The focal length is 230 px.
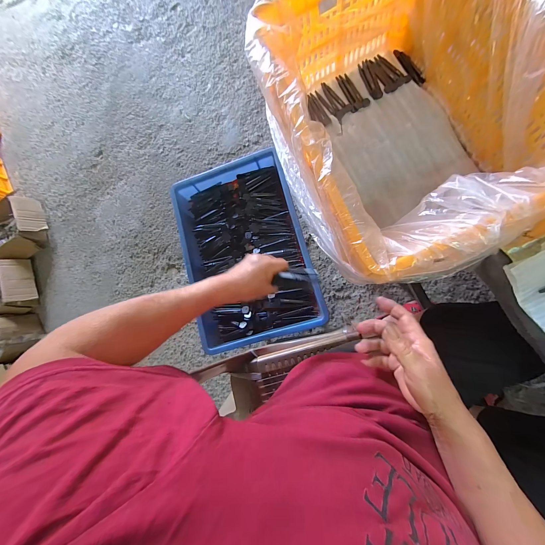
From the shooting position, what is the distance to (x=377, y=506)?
17.0cm

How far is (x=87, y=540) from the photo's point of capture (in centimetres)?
10.6

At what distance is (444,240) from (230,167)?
0.488 meters

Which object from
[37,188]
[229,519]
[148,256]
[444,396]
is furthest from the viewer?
[37,188]

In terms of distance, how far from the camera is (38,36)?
1.229m

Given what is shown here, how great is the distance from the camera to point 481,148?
1.506ft

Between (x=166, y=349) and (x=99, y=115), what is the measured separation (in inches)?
45.92

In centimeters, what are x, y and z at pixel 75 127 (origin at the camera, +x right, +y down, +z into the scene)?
(-97.1, -71.5, 115.9)

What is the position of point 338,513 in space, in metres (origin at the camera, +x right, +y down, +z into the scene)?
(0.044, 0.161, 0.157)

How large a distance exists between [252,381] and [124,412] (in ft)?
1.053

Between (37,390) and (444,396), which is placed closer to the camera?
(37,390)

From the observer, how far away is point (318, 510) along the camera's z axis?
6.05 inches

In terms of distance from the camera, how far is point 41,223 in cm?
109.3

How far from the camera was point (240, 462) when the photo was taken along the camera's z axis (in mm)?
167

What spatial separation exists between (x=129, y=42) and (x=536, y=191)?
1660 mm

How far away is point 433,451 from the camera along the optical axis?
263 millimetres

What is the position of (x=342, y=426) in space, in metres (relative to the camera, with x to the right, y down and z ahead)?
(0.066, 0.144, 0.220)

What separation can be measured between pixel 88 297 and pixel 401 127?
130.0 centimetres

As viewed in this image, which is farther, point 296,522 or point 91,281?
point 91,281

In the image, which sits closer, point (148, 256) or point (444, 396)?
point (444, 396)

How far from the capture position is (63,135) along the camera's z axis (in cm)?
116.2

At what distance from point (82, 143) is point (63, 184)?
219 mm

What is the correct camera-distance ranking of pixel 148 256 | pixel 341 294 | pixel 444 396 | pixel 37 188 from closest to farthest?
pixel 444 396
pixel 341 294
pixel 148 256
pixel 37 188
